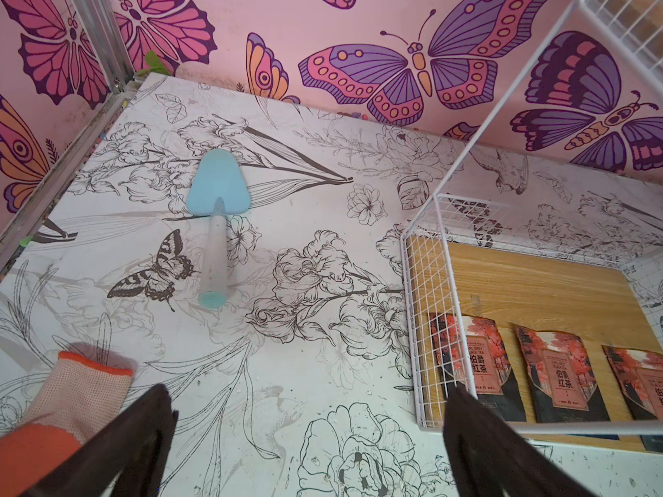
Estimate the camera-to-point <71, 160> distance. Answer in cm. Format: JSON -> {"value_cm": 33.0}
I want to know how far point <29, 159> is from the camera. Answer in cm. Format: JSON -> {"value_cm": 31.9}
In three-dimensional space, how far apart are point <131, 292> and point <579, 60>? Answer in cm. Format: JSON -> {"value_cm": 61.2}
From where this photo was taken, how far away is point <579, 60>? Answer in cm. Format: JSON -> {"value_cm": 39.7}
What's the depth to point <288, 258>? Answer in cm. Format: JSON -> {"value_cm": 31.7}
